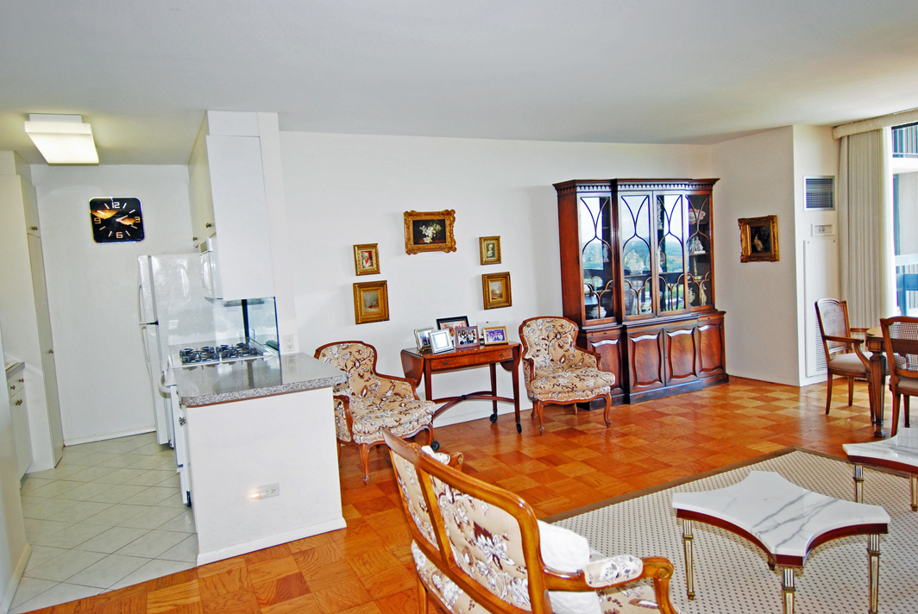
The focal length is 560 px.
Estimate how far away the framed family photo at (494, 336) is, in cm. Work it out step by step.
Opposite edges: (483, 334), (507, 334)
Actual size: about 20.9 cm
Size in pixels = 507 - 483 = 24 px
Distance from the camera = focal length * actual size / size in pixels = 560 * 20.9 / 24 = 487.7 cm
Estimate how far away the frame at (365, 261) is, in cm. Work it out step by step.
Opposite edges: (365, 244), (368, 274)
Actual size: about 26.0 cm
Size in pixels = sqrt((368 - 365)^2 + (274 - 244)^2) = 30 px
Distance from the camera = focal length * actual size / size in pixels = 560 * 26.0 / 30 = 485.3 cm
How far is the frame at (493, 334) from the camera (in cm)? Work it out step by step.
Opposite edges: (483, 335), (507, 335)
Actual size: about 21.1 cm
Size in pixels = 507 - 483 = 24 px
Distance from the camera = focal length * actual size / size in pixels = 560 * 21.1 / 24 = 492.3 cm
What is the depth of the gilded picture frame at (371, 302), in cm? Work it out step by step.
Opposite edges: (368, 281), (371, 322)
Actual size: about 34.8 cm
Size in pixels = sqrt((371 - 368)^2 + (322 - 281)^2) = 41 px
Distance from the camera = focal length * actual size / size in pixels = 560 * 34.8 / 41 = 475.3 cm
